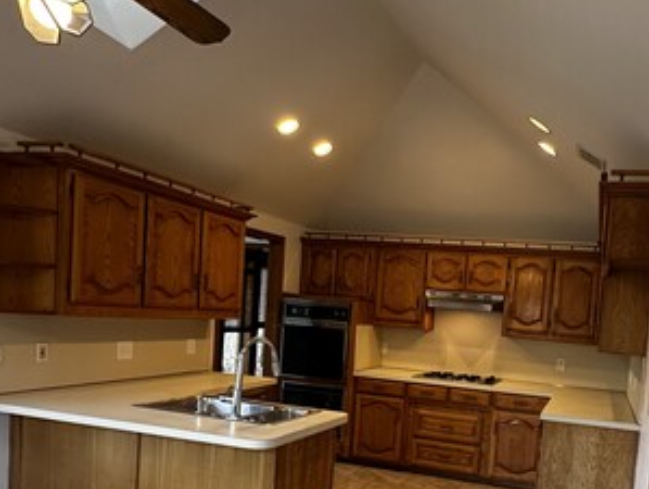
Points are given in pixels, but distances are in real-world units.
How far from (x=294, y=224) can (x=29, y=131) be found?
268 centimetres

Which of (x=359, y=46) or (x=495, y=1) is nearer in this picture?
(x=495, y=1)

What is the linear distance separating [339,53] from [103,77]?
134 centimetres

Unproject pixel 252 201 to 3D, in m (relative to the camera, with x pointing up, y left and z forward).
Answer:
(0.31, 0.53, 5.31)

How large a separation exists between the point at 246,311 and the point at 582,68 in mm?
3996

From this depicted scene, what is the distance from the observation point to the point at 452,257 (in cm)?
546

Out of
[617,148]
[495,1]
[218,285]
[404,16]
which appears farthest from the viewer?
[218,285]

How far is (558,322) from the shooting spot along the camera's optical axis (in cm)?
491

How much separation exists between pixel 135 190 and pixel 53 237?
0.54m

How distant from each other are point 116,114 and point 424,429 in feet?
10.8

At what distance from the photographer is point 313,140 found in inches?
188

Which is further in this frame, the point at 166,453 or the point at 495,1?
the point at 166,453

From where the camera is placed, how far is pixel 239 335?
551 cm

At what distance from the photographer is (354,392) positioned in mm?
5394

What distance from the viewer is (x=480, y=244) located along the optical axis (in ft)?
17.6

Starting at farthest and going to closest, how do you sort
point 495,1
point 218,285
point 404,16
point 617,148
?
point 218,285
point 404,16
point 617,148
point 495,1

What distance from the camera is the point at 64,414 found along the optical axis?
3.11m

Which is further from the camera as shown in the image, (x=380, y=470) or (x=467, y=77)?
(x=380, y=470)

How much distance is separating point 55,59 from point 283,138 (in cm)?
162

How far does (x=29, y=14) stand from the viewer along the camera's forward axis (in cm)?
184

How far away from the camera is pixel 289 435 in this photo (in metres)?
2.76

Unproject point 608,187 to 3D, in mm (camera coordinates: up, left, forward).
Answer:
(286, -1411, 2827)

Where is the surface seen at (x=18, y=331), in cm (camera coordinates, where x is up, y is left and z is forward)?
(-52, 160, 364)
